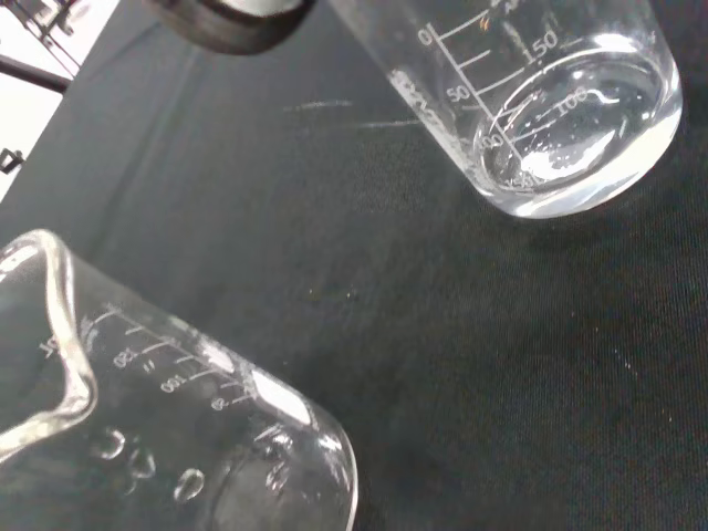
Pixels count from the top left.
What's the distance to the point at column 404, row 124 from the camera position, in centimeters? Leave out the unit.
26.9
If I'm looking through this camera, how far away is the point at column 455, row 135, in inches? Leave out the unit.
7.1
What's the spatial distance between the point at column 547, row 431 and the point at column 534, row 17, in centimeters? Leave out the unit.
9.5
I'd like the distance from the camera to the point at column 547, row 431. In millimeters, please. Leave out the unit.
161
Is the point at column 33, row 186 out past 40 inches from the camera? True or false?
False.
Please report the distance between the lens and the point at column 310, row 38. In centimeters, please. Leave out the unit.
37.1
